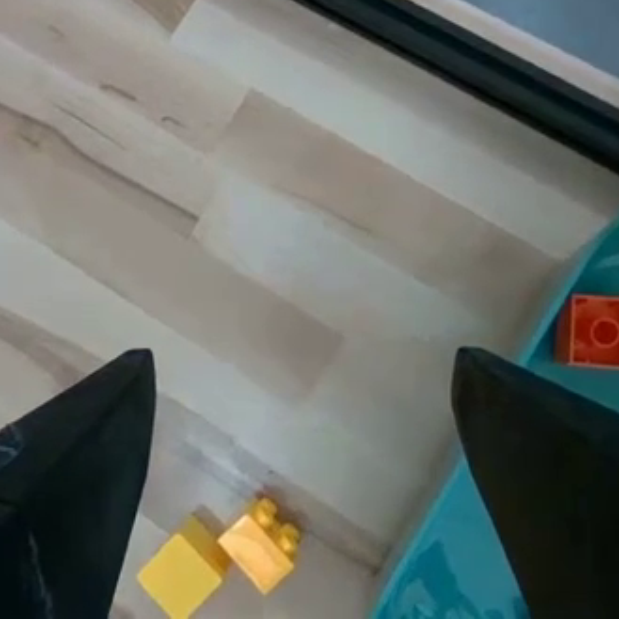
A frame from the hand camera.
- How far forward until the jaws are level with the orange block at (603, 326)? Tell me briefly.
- Around 156mm to go.
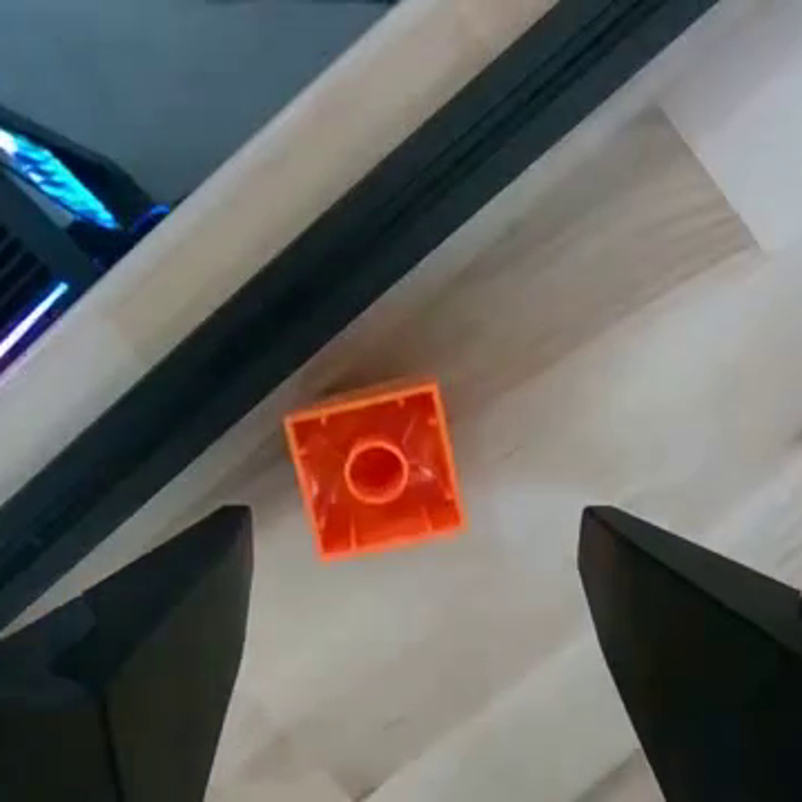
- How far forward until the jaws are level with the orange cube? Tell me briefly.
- Around 41mm to go.
